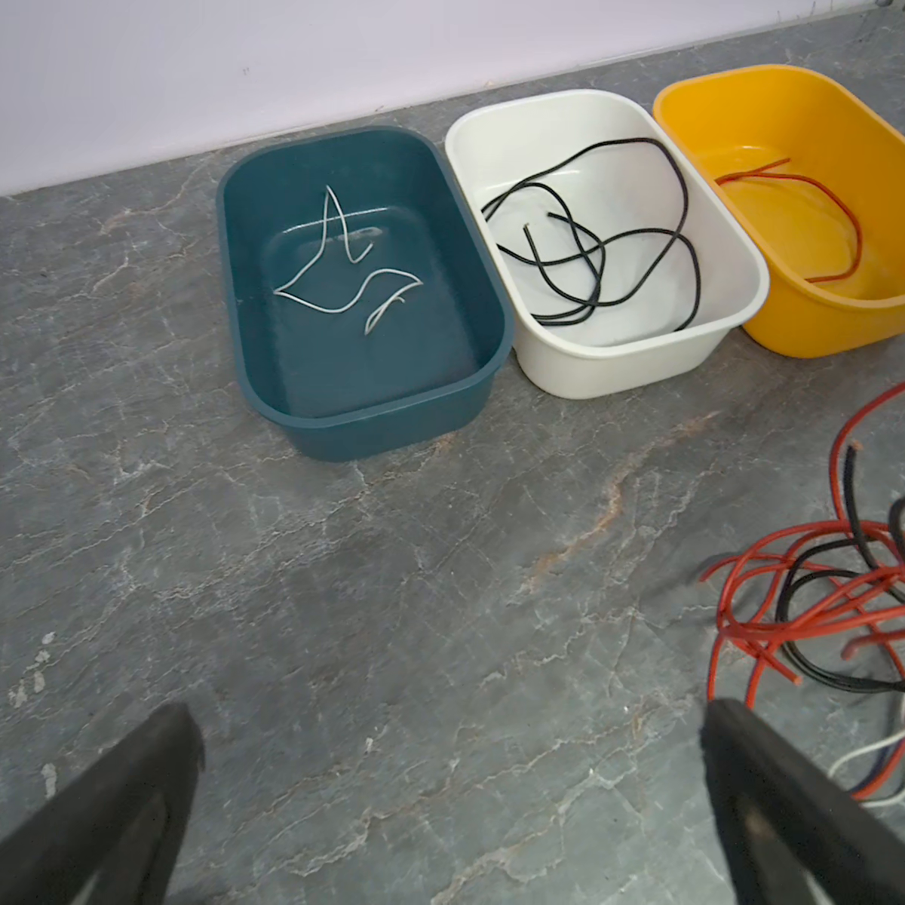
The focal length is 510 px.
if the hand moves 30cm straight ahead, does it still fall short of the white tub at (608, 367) no
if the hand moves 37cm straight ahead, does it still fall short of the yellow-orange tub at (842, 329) no
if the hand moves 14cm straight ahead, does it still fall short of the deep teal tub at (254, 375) yes
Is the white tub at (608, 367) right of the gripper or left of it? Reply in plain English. From the hand's current position, the white tub at (608, 367) is to the right.
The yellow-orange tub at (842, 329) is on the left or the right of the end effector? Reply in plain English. To center on the yellow-orange tub at (842, 329), the arm must translate right.
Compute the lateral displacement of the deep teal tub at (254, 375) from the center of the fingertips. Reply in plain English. Laterally, the deep teal tub at (254, 375) lies away from the gripper tips by 4.2in to the left.
